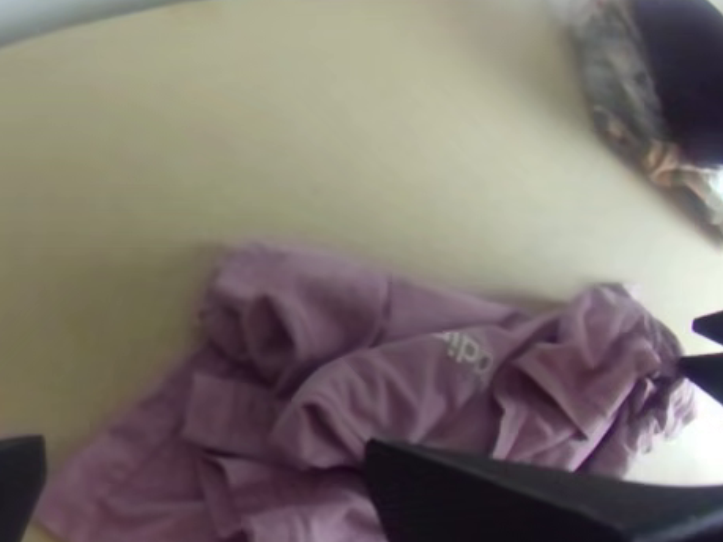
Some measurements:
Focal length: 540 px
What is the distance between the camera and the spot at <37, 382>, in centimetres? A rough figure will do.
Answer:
25 cm
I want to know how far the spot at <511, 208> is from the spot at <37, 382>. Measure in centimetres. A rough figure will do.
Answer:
36 cm
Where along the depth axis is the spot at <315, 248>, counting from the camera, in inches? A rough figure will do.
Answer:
14 in
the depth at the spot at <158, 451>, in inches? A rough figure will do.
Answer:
10 in
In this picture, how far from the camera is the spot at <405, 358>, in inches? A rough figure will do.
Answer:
11 in
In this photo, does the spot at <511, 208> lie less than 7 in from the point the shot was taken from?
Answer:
nope
